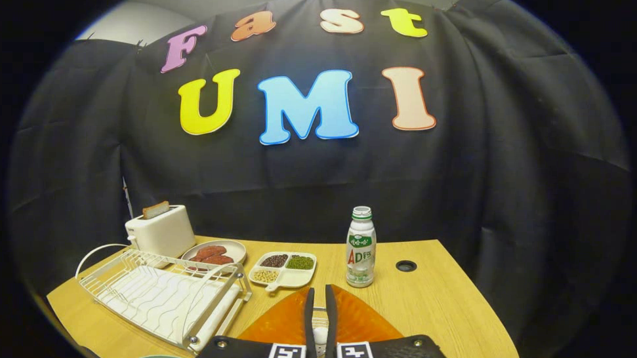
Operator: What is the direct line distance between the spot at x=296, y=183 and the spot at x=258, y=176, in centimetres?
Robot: 14.7 cm.
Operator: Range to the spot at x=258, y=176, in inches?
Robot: 30.0 in.
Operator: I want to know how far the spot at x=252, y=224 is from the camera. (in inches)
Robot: 30.8 in.
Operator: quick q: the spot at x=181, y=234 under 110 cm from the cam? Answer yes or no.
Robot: Yes.
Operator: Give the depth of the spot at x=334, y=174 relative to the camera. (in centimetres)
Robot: 73.6 cm.
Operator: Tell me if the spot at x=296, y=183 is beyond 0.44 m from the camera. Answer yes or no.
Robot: Yes.
